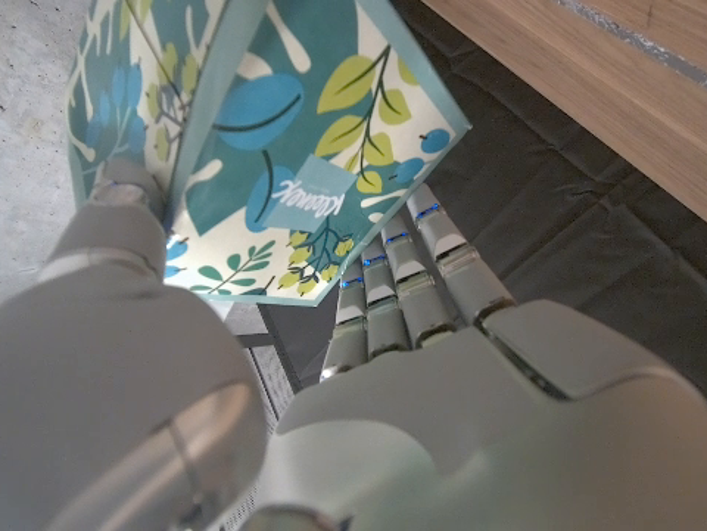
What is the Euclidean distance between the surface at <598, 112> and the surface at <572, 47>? Approx. 11.5 cm.
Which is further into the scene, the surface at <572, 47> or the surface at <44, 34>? The surface at <44, 34>.
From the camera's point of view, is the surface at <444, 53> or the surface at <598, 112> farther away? The surface at <444, 53>.
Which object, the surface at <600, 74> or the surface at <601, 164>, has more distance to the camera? The surface at <601, 164>.
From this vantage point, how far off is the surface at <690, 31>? Approx. 23.9 cm.
